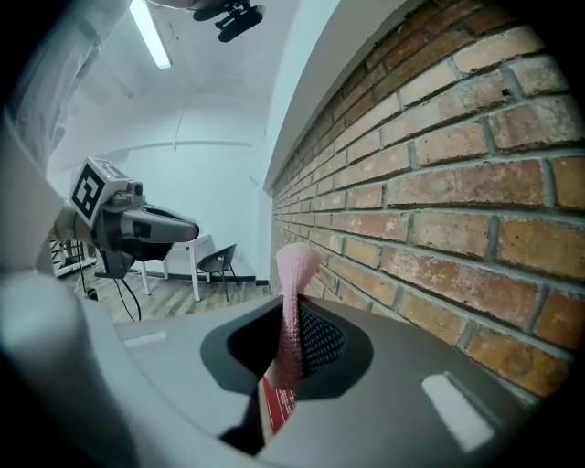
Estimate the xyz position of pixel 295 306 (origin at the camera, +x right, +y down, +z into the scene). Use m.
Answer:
(0.002, 0.058, 0.095)

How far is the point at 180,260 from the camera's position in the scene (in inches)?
69.03

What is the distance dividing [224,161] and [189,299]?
6.316 ft

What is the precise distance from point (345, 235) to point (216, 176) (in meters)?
2.04

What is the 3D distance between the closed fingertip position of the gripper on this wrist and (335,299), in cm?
32.1

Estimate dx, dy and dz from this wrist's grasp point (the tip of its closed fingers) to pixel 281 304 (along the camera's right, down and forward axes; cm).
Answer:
(-0.2, 0.3, -1.2)

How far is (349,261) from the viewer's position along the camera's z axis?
32.2 cm

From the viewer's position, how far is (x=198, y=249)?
5.959ft

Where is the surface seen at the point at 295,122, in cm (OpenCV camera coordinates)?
(1.1, -45.0, 49.3)

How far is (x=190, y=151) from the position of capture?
1626mm

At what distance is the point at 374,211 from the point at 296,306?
24.3cm

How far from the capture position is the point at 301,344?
84 millimetres

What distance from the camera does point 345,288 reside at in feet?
1.07

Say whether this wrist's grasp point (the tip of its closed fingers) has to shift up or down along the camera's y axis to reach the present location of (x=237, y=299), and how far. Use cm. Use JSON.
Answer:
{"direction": "down", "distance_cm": 82.8}

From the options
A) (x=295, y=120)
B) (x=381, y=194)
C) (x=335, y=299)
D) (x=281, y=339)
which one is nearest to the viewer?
(x=281, y=339)

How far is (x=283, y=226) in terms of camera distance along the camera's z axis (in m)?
1.08

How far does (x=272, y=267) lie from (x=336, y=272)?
139.8cm

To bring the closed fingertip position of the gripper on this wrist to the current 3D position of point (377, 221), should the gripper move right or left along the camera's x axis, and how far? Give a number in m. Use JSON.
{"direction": "right", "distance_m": 0.171}

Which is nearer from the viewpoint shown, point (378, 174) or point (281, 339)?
point (281, 339)

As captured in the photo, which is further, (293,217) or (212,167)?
(212,167)

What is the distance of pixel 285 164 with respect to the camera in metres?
1.06

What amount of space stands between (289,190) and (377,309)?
2.878ft

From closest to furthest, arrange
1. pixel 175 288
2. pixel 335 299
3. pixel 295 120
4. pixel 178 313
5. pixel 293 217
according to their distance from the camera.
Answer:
pixel 335 299, pixel 295 120, pixel 293 217, pixel 178 313, pixel 175 288

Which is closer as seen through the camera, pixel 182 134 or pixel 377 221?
pixel 377 221

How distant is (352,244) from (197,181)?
86.34 inches

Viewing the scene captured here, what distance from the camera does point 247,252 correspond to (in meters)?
2.00

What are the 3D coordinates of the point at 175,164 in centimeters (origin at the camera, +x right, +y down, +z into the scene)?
(-176.5, -98.8, 159.6)
